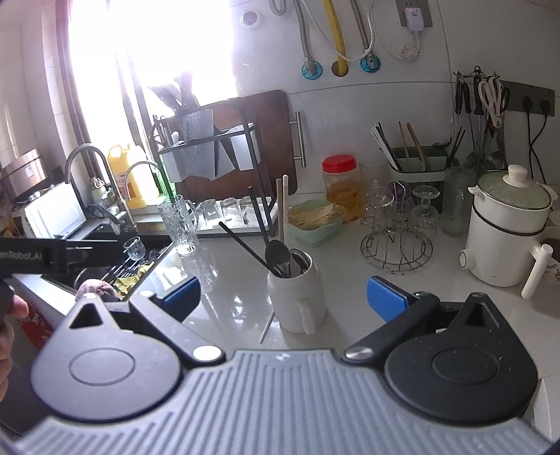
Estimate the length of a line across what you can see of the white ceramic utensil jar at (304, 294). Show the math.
Physical span ≈ 8.5 cm
Endpoints: (272, 305), (323, 289)
Apparent span = √((323 - 272)² + (305 - 289)²) = 53 px
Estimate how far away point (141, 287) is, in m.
0.585
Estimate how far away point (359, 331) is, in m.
0.379
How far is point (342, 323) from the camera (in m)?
0.401
